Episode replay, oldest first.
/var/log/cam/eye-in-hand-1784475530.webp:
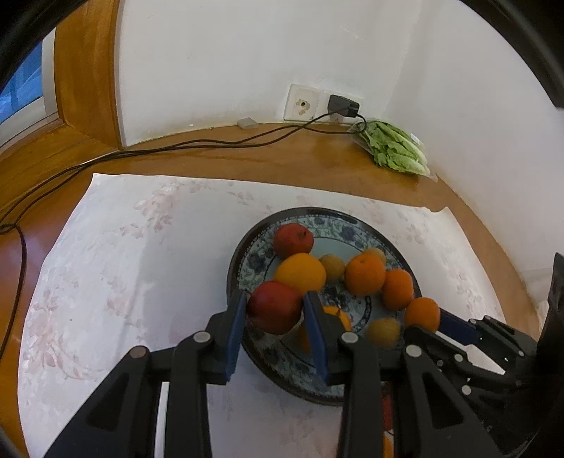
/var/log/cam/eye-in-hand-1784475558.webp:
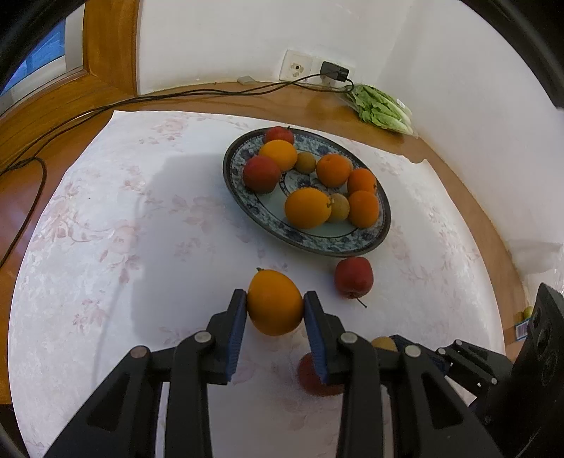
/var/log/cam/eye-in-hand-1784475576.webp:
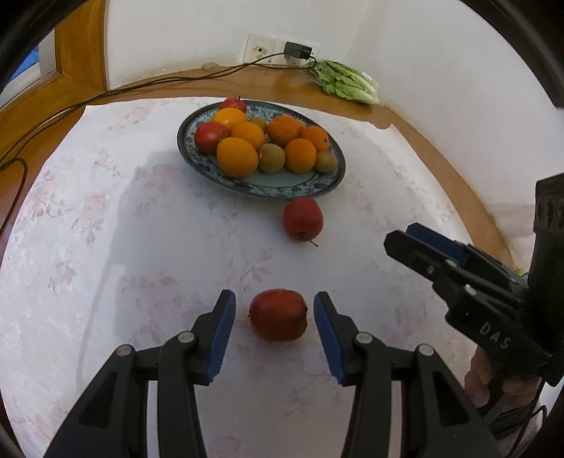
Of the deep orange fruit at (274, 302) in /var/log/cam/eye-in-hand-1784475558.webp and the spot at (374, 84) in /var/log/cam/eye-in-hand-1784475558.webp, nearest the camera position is the deep orange fruit at (274, 302) in /var/log/cam/eye-in-hand-1784475558.webp.
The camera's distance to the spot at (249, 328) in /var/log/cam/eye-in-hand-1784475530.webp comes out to 0.130 metres.
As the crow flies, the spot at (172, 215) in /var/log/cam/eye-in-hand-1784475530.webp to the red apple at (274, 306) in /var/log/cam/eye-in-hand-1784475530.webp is 0.141 metres.
